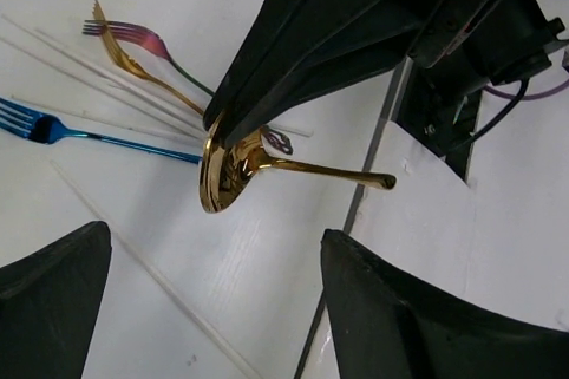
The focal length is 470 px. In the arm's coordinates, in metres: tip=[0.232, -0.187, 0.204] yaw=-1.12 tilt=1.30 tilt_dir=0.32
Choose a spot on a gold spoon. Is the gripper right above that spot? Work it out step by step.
Gold spoon: pixel (227, 169)
Where the gripper would land: (98, 308)
Gap right in the picture ≈ 0.008 m
Gap up in the picture ≈ 0.028 m
Picture right, in the arm's axes = (cos(yaw), sin(yaw)) = (cos(-1.12), sin(-1.12)) = (0.436, -0.900)
Picture up, in the arm's axes = (-sin(yaw), cos(yaw)) = (0.900, 0.436)
Move = gap right · picture right + gap up · picture up = 0.008 · (0.436, -0.900) + 0.028 · (0.900, 0.436) = (0.029, 0.005) m
Target = tip + move = (0.232, -0.187) + (0.029, 0.005) = (0.261, -0.182) m
Distance to move = √(0.029² + 0.005²) = 0.029 m
Lined up (within 0.02 m)? 0.029 ≥ 0.02, so no
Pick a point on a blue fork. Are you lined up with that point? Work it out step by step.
Blue fork: pixel (36, 126)
Where the gripper would land: (98, 308)
Gap right in the picture ≈ -0.060 m
Gap up in the picture ≈ 0.121 m
Picture right, in the arm's axes = (cos(yaw), sin(yaw)) = (cos(-1.12), sin(-1.12)) = (0.436, -0.900)
Picture up, in the arm's axes = (-sin(yaw), cos(yaw)) = (0.900, 0.436)
Move = gap right · picture right + gap up · picture up = -0.060 · (0.436, -0.900) + 0.121 · (0.900, 0.436) = (0.083, 0.107) m
Target = tip + move = (0.232, -0.187) + (0.083, 0.107) = (0.315, -0.080) m
Distance to move = √(0.083² + 0.107²) = 0.135 m
Lined up (within 0.02 m)? 0.135 ≥ 0.02, so no
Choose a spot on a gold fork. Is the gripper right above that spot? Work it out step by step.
Gold fork: pixel (117, 53)
Where the gripper would land: (98, 308)
Gap right in the picture ≈ -0.011 m, ignoring height (the point only appears right of the landing spot because of the viewpoint)
Gap up in the picture ≈ 0.201 m
Picture right, in the arm's axes = (cos(yaw), sin(yaw)) = (cos(-1.12), sin(-1.12)) = (0.436, -0.900)
Picture up, in the arm's axes = (-sin(yaw), cos(yaw)) = (0.900, 0.436)
Move = gap right · picture right + gap up · picture up = -0.011 · (0.436, -0.900) + 0.201 · (0.900, 0.436) = (0.176, 0.098) m
Target = tip + move = (0.232, -0.187) + (0.176, 0.098) = (0.408, -0.089) m
Distance to move = √(0.176² + 0.098²) = 0.201 m
Lined up (within 0.02 m)? 0.201 ≥ 0.02, so no
